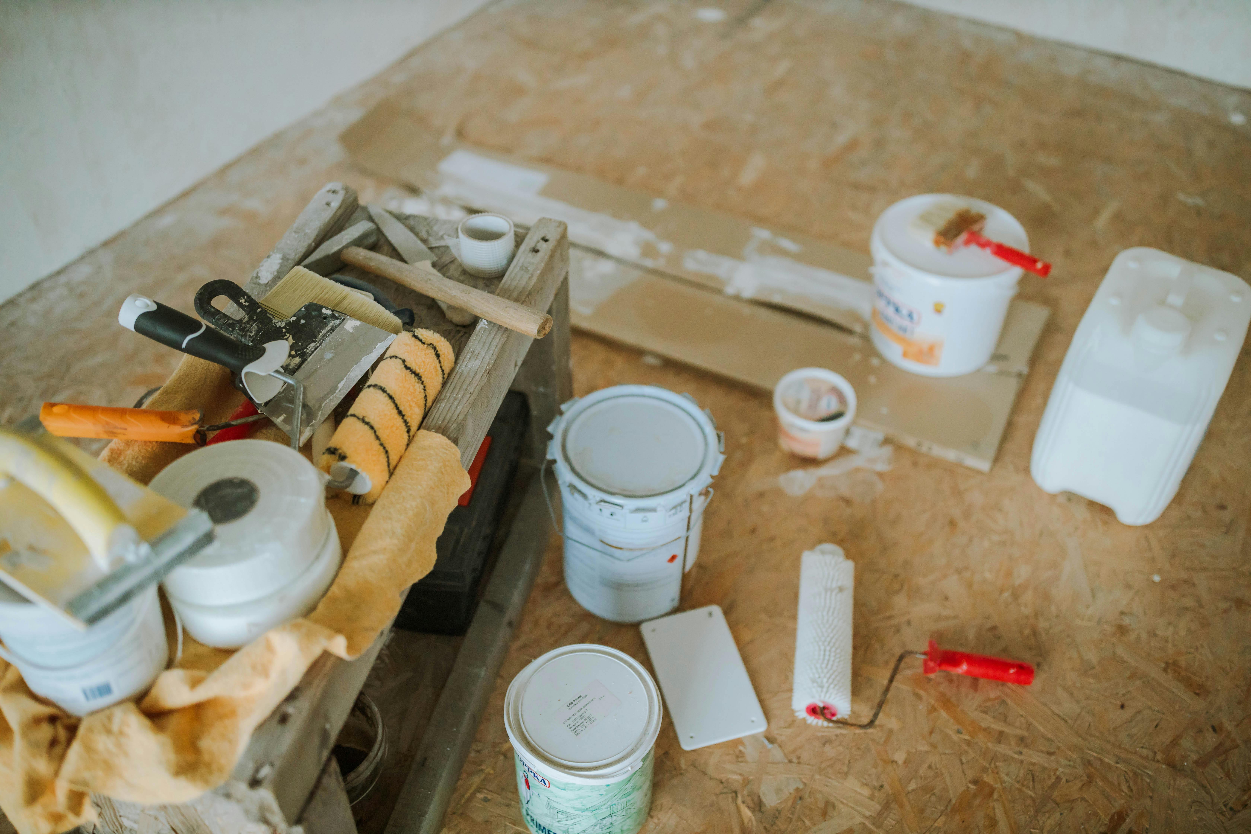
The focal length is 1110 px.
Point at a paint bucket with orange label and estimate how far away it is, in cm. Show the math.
Pixel: (940, 290)
Opposite edges: (930, 375), (951, 195)
Apparent size = √((951 - 930)² + (375 - 195)²) = 181 px
Actual size ≈ 28.1 cm
Distance = focal length × actual size / apparent size = 1110 × 28.1 / 181 = 172.3 cm
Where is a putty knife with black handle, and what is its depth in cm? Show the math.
Pixel: (275, 358)
Opposite edges: (118, 320), (365, 373)
Apparent size = √((365 - 118)² + (373 - 320)²) = 253 px
Actual size ≈ 25.0 cm
Distance = focal length × actual size / apparent size = 1110 × 25.0 / 253 = 109.7 cm
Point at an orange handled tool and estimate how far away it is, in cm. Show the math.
Pixel: (127, 423)
Opposite edges: (39, 418), (259, 418)
Apparent size = 259 - 39 = 220 px
Actual size ≈ 19.3 cm
Distance = focal length × actual size / apparent size = 1110 × 19.3 / 220 = 97.4 cm
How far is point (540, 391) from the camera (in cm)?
149.9
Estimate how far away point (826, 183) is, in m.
2.30
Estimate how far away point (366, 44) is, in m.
2.53
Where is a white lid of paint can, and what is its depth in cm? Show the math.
Pixel: (247, 519)
Opposite edges: (213, 604), (277, 443)
Apparent size = √((277 - 213)² + (604 - 443)²) = 173 px
Actual size ≈ 14.3 cm
Distance = focal length × actual size / apparent size = 1110 × 14.3 / 173 = 91.8 cm
